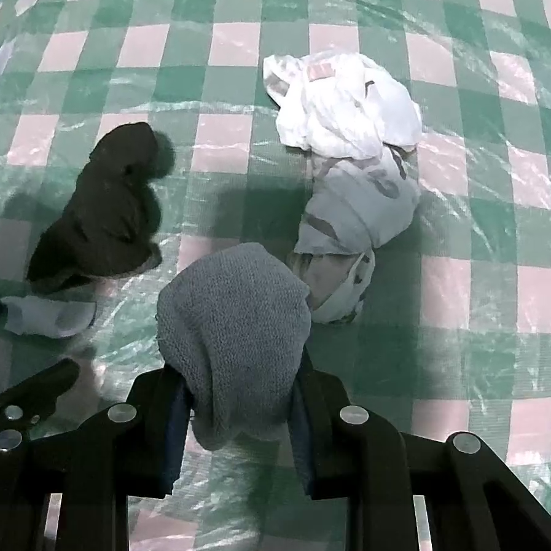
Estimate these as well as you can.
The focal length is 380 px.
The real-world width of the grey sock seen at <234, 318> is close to 40mm.
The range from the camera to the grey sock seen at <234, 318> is 99mm.
